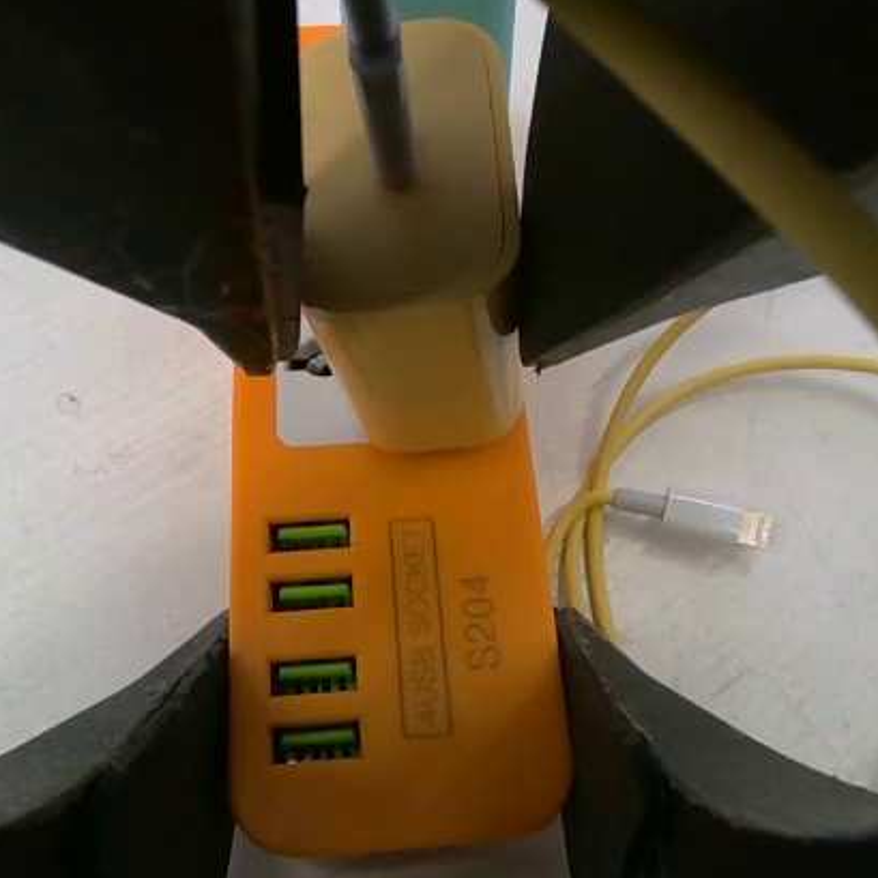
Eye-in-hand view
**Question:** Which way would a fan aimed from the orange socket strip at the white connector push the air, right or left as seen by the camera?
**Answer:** right

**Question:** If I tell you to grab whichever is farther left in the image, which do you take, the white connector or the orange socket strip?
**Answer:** the orange socket strip

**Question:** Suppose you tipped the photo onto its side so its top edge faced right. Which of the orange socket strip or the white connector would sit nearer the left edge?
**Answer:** the orange socket strip

